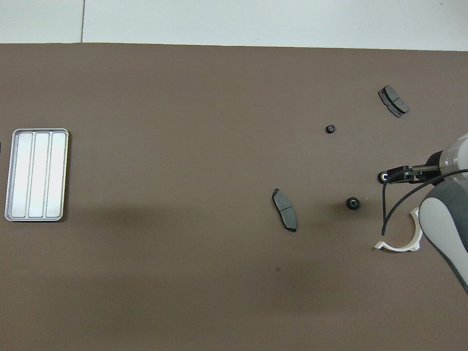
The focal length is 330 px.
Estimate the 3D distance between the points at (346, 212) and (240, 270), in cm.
31.4
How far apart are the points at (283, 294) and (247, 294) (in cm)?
9.1
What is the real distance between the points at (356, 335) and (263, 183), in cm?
44.0
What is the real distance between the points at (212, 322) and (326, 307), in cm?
28.9
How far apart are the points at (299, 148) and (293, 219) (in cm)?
19.0
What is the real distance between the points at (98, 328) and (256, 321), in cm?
38.9
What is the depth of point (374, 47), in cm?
93.2
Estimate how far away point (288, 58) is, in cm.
92.8
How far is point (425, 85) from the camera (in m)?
0.925
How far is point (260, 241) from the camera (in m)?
0.856
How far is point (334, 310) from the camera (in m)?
0.839
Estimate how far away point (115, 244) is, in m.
0.853
